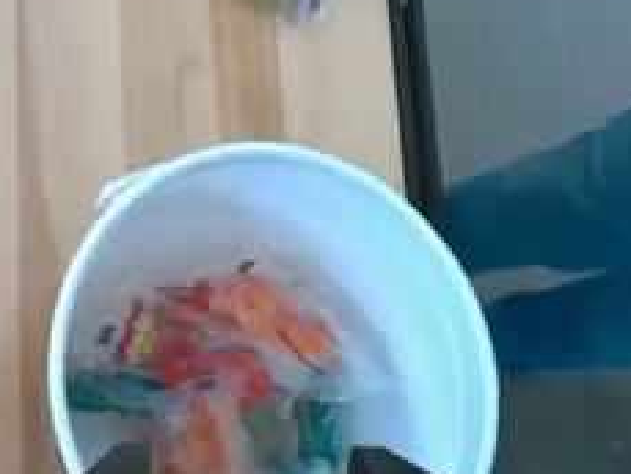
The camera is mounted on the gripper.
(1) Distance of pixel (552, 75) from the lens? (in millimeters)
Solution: 1723 mm
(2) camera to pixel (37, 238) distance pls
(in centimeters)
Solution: 35.6 cm
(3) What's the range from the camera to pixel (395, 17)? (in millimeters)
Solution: 474 mm
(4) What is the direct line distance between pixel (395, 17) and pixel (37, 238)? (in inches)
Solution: 8.7 in
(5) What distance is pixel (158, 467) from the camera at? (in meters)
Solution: 0.311 m
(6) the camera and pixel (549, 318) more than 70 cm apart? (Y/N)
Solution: Y
